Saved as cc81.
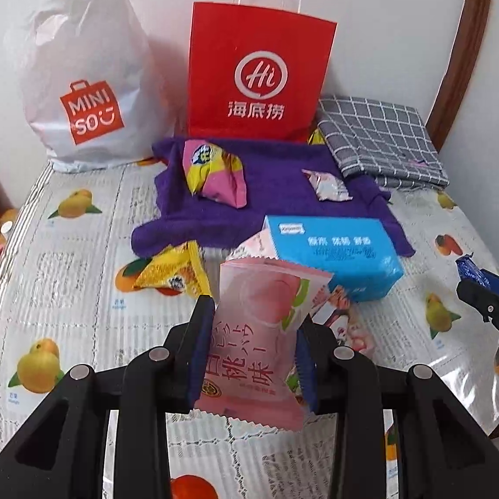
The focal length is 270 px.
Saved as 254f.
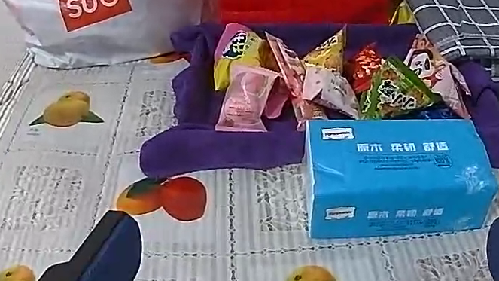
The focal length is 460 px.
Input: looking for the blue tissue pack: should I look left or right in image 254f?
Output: right
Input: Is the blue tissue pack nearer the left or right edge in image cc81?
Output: right
